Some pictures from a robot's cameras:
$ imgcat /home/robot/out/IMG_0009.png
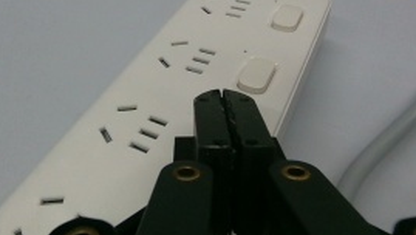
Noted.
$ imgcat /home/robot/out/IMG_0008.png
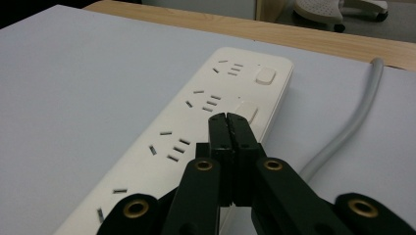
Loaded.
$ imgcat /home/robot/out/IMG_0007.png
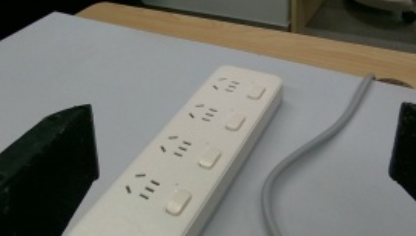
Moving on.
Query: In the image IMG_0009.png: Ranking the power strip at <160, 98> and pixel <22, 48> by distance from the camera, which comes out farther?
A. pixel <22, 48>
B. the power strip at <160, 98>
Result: A
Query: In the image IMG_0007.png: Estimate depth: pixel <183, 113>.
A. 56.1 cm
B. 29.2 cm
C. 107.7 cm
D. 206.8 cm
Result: B
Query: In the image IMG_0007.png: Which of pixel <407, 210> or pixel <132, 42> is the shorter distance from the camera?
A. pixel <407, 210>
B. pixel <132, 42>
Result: A
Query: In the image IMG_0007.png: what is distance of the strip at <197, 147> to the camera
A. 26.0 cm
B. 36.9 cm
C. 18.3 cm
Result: A
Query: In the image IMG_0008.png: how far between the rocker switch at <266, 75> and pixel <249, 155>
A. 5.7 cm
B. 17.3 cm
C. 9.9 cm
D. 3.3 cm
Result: C
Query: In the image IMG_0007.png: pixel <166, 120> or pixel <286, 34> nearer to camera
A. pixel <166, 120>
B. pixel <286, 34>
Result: A
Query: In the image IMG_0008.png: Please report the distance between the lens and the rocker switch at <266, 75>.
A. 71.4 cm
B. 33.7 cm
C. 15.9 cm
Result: C
